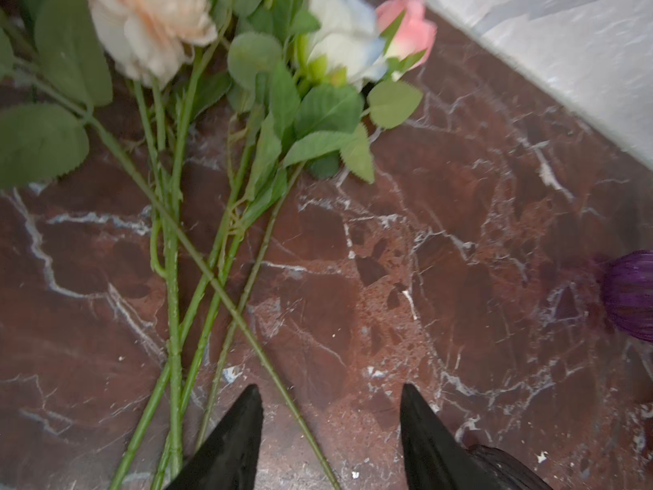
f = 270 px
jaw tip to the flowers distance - 17.1 cm
